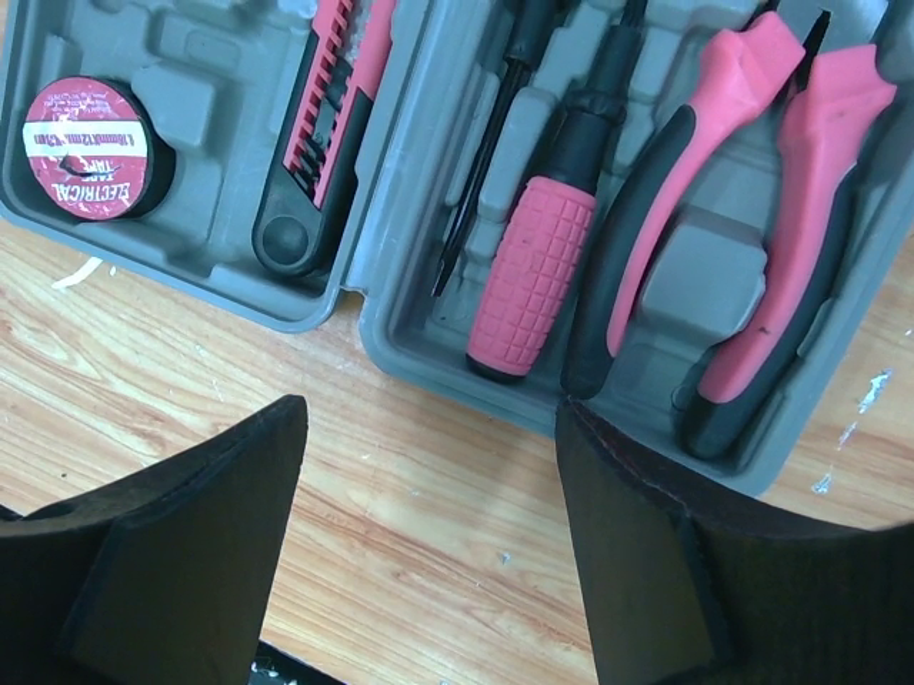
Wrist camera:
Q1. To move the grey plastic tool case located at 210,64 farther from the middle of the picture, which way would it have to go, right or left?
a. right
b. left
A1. b

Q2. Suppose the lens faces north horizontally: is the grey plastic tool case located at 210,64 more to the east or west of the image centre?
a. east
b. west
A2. b

